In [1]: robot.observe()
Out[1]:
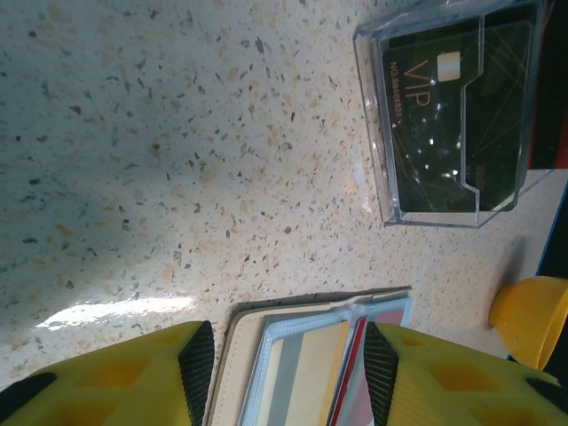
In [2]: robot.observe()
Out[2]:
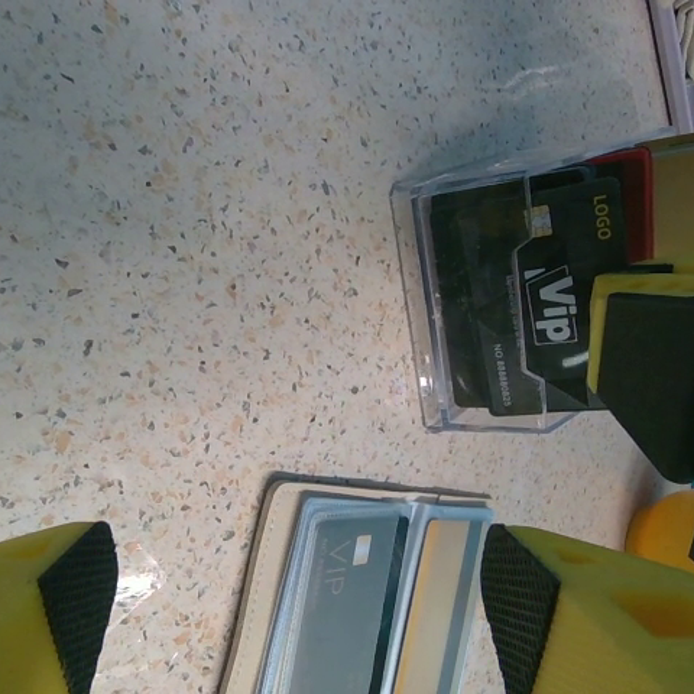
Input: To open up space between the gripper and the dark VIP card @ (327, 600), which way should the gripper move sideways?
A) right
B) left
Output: B
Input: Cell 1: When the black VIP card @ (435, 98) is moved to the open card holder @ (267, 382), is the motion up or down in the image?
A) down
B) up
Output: A
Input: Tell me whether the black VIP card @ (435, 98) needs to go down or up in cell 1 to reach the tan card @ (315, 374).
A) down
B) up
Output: A
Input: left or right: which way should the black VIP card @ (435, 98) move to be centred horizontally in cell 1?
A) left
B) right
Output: A
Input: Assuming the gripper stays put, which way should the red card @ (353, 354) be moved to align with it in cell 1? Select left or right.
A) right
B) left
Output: B
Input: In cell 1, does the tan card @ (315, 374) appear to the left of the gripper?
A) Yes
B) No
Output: B
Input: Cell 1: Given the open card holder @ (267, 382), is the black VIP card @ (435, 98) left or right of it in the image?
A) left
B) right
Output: B
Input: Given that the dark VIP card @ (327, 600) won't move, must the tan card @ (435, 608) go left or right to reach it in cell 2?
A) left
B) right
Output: A
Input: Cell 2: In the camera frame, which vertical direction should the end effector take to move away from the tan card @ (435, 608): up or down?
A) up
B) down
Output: A
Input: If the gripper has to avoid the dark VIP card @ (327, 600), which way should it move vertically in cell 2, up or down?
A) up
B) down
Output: A
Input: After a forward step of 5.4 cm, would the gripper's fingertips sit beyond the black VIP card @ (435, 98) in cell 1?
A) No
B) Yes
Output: A
